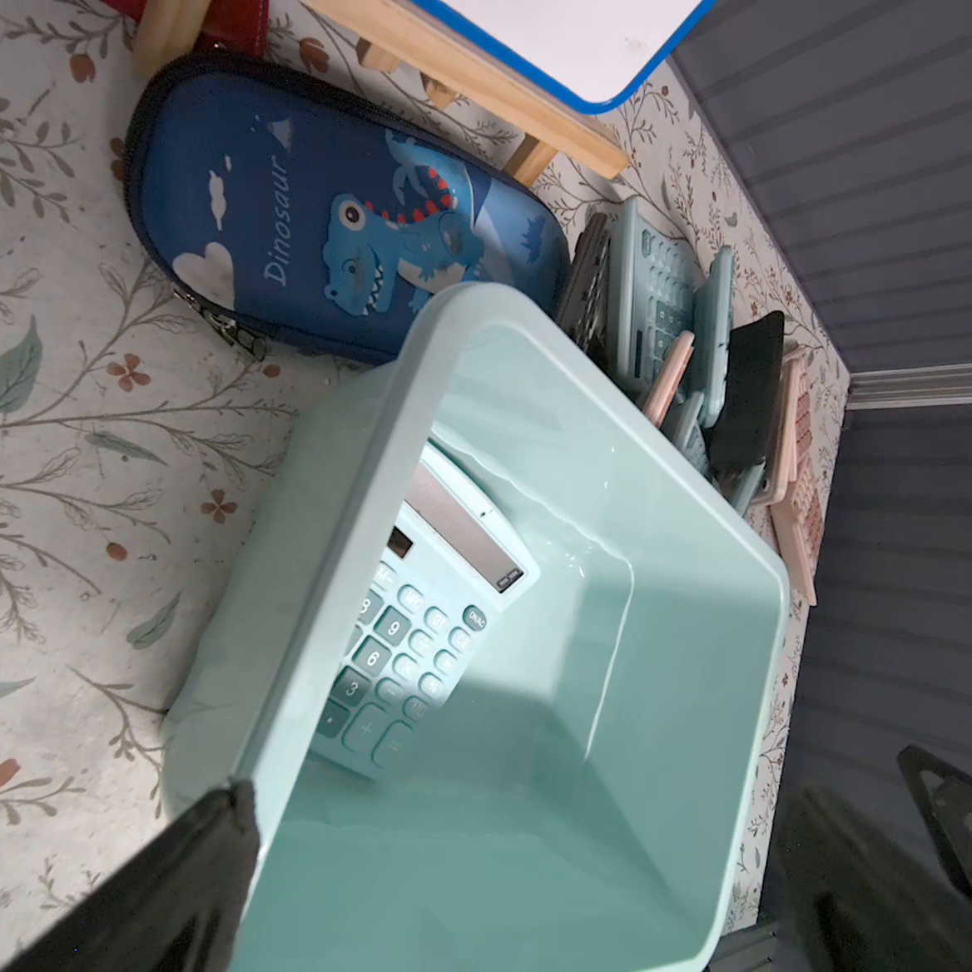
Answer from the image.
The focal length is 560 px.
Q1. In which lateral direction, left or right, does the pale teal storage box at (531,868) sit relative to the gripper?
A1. Right.

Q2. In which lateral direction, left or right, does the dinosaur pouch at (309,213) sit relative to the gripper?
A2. Left.

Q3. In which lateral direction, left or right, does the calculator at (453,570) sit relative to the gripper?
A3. Left.

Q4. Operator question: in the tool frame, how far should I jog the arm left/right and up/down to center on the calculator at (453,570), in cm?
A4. 3.1 cm left, 8.3 cm down.

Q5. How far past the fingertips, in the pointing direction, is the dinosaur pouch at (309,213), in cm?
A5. Approximately 20.5 cm.

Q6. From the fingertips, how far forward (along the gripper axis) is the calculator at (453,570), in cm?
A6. Approximately 19.3 cm.

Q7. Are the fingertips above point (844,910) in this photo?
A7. Yes.

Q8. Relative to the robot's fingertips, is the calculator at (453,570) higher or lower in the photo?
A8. Higher.

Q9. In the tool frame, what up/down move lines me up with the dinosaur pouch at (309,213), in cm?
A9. 8.2 cm up.

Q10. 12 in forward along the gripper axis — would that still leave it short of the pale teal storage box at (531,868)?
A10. No.

